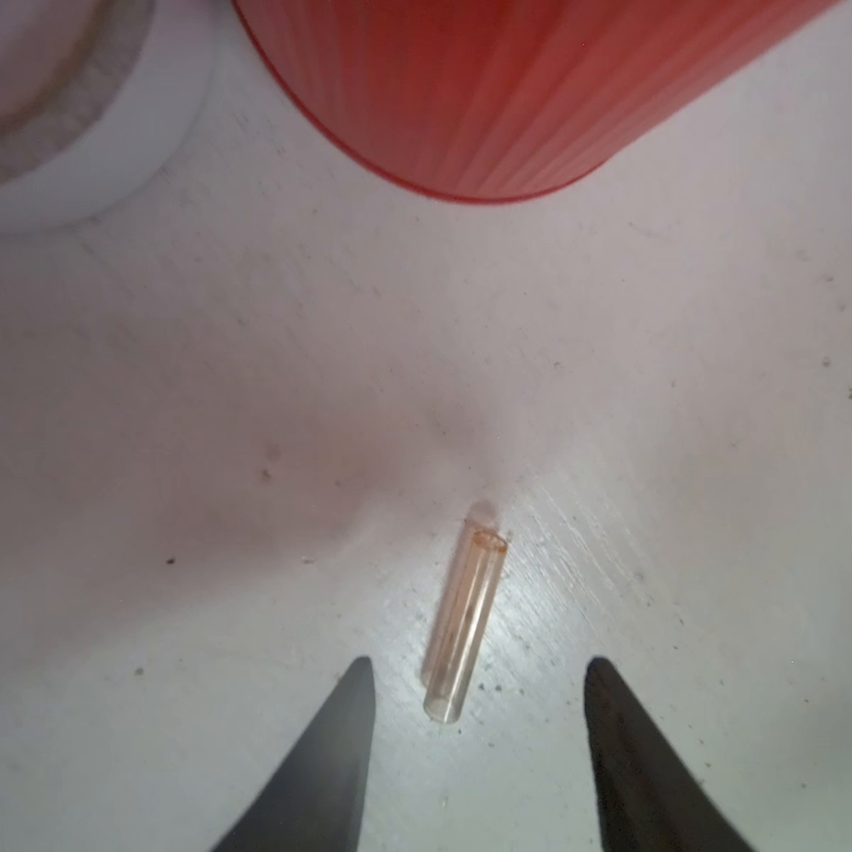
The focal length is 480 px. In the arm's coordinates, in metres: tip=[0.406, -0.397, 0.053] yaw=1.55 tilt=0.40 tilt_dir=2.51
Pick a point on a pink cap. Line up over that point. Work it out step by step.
Pink cap: pixel (462, 620)
Going straight down, the gripper lands at: (450, 600)
Offset right in the picture ≈ 0.003 m
Offset up in the picture ≈ -0.006 m
Picture right, in the arm's axes = (cos(yaw), sin(yaw)) = (cos(1.55), sin(1.55)) = (0.021, 1.000)
Picture up, in the arm's axes = (-sin(yaw), cos(yaw)) = (-1.000, 0.021)
Move = offset right * picture right + offset up * picture up = 0.003 * (0.021, 1.000) + (-0.006) * (-1.000, 0.021) = (0.006, 0.003) m
Goal = tip + move = (0.406, -0.397) + (0.006, 0.003) = (0.412, -0.394) m
Length of the move = sqrt(0.006^2 + 0.003^2) = 0.007 m
Lined up to begin with (within 0.02 m)? 0.007 < 0.02, so yes
